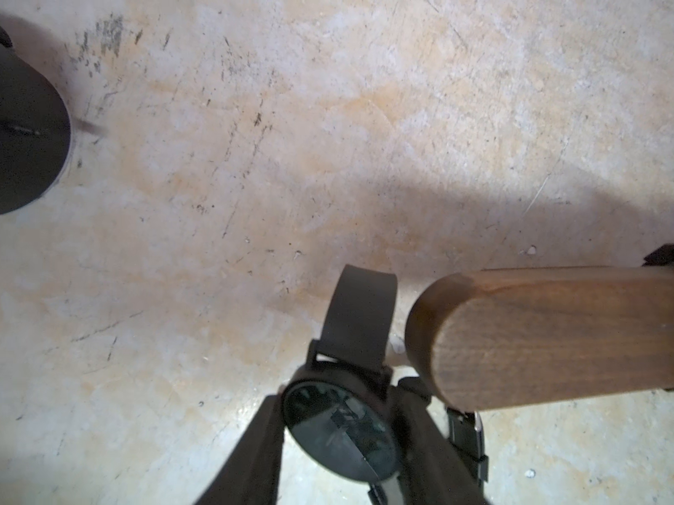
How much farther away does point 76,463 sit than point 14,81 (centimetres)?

2cm

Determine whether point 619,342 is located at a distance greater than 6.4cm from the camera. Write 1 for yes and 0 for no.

1

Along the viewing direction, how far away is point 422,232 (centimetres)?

19cm

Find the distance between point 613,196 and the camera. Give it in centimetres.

22cm

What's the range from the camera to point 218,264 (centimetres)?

17cm

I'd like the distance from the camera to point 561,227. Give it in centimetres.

21cm

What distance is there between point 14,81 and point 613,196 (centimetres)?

38cm

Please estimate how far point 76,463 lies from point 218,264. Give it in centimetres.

12cm

